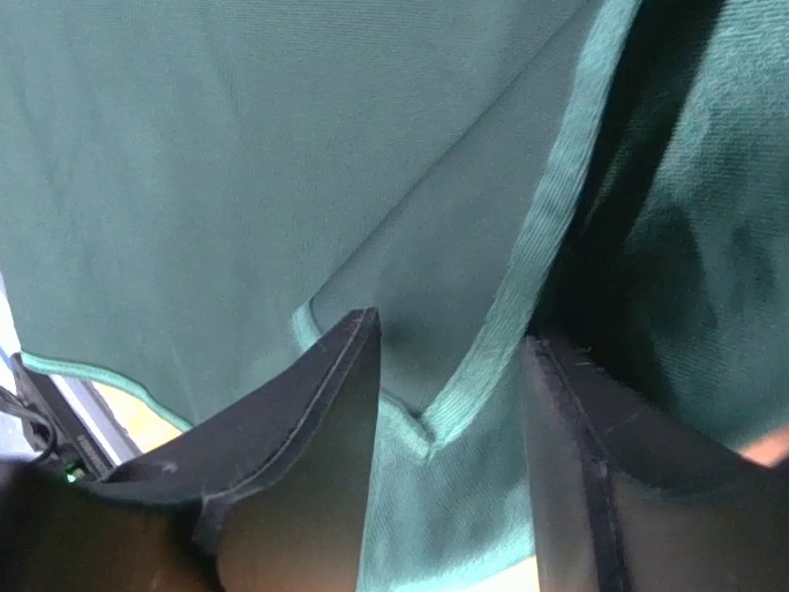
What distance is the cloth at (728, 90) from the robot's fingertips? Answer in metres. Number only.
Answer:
0.072
